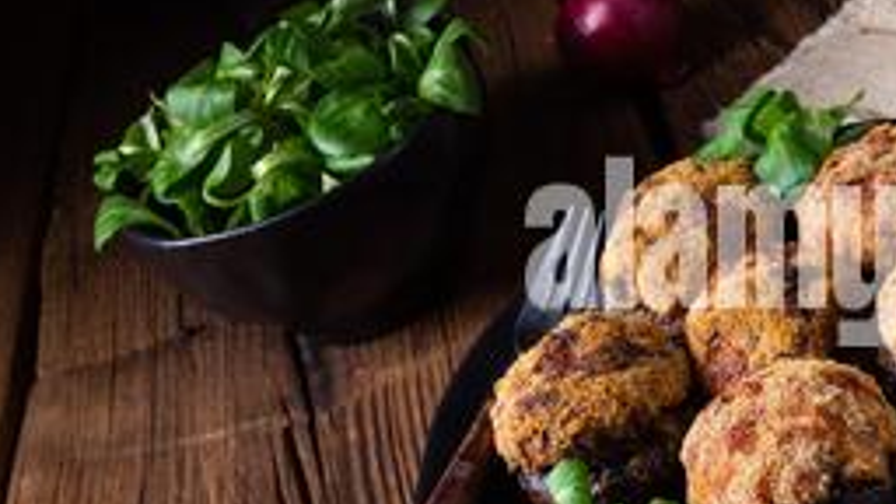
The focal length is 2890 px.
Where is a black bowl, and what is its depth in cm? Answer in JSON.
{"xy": [337, 246], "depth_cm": 108.1}
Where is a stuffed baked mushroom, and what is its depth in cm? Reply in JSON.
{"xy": [796, 463], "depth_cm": 88.8}
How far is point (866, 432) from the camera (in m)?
0.90
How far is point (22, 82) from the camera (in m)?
1.46
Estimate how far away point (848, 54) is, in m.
1.21
